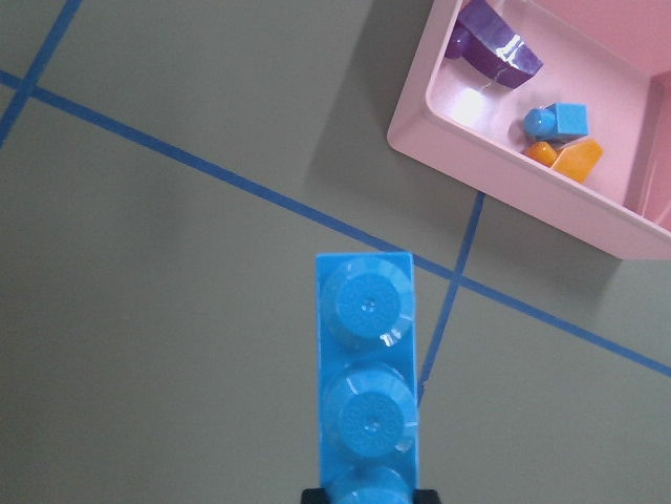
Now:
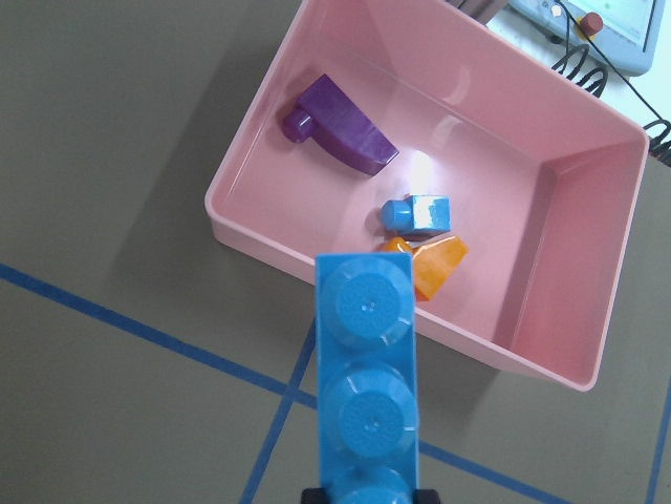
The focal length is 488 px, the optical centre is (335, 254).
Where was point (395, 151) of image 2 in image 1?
[540, 63]
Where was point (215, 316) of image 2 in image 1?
[393, 213]
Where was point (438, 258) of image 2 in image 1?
[580, 157]
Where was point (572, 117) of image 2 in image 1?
out of view
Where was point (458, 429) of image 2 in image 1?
[591, 311]
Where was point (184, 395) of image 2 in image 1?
hidden
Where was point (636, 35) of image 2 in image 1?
out of view
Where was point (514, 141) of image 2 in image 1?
[632, 54]
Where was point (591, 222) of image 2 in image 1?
out of view
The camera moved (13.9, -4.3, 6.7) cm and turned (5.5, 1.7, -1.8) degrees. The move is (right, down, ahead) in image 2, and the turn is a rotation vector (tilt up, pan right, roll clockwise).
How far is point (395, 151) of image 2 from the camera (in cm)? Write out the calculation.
In image 1: (540, 63)
Lens distortion: small
Without the rotation = (540, 63) rotated by (-5.5, -1.7, 1.8) degrees = (522, 123)
Parallax in x = 522 - 395 = 127 px
Pixels from centre = 522 - 335 = 187 px
Depth = (focal length * move right - pixels from centre * move ahead) / parallax = (488 * 13.9 - 187 * 6.7) / 127 = (6783.2 - 1252.9) / 127 = 5530.3 / 127 = 43.5 cm
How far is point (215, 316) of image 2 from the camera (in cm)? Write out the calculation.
In image 1: (393, 213)
Lens distortion: small
Without the rotation = (393, 213) rotated by (-5.5, -1.7, 1.8) degrees = (379, 262)
Parallax in x = 379 - 215 = 164 px
Pixels from centre = 379 - 335 = 44 px
Depth = (focal length * move right - pixels from centre * move ahead) / parallax = (488 * 13.9 - 44 * 6.7) / 164 = (6783.2 - 294.8) / 164 = 6488.4 / 164 = 39.6 cm
